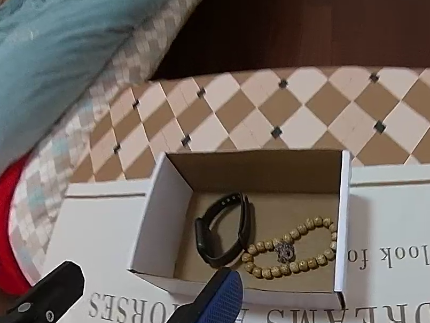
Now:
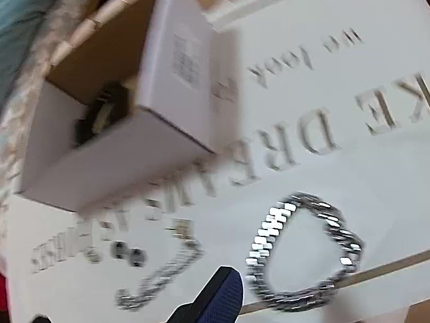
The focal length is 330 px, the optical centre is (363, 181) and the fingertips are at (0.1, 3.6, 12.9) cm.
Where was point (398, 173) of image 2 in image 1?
out of view
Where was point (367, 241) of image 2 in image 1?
out of view
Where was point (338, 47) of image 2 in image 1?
out of view
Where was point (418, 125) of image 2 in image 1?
out of view
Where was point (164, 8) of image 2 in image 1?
[345, 187]
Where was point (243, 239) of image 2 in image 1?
out of view
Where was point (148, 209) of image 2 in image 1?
out of view
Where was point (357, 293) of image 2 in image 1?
out of view
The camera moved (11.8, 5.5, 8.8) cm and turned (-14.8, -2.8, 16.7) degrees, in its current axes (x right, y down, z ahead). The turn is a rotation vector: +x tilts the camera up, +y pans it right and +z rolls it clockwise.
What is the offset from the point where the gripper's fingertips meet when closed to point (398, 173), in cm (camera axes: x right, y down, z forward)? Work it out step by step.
Same point in image 1: out of view, so can't triangulate
Depth ≈ 18.2 cm
Right of the camera = (x − centre x) × depth / focal length = (398 − 363) × 18.2 / 330 = 1.9 cm
Down from the camera = (y − centre y) × depth / focal length = (173 − 181) × 18.2 / 330 = -0.4 cm
From the fingertips = (right, down, depth) − fingertips = (1.9, -0.4, 18.2) − (0.1, 3.6, 12.9) = (1.8, -4.0, 5.3) cm
Would the fingertips close on that exact spot? no
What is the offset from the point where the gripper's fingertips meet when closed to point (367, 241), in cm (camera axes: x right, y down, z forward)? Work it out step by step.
Same point in image 1: out of view, so can't triangulate
Depth ≈ 17.5 cm
Right of the camera = (x − centre x) × depth / focal length = (367 − 363) × 17.5 / 330 = 0.2 cm
Down from the camera = (y − centre y) × depth / focal length = (241 − 181) × 17.5 / 330 = 3.2 cm
From the fingertips = (right, down, depth) − fingertips = (0.2, 3.2, 17.5) − (0.1, 3.6, 12.9) = (0.1, -0.4, 4.6) cm
Would the fingertips close on that exact spot? no
